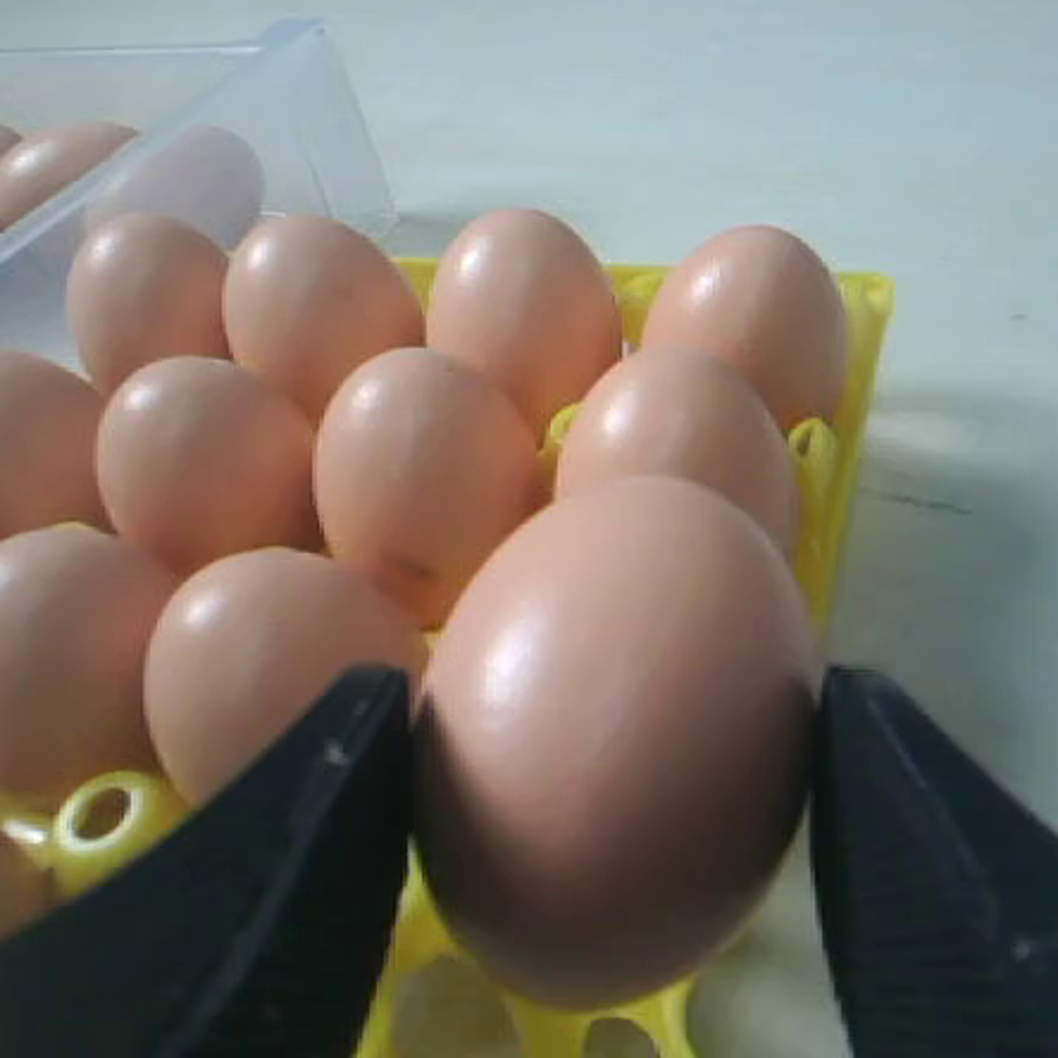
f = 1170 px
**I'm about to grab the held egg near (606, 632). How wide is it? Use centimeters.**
3.7 cm

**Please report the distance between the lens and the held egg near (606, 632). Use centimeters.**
11.0 cm

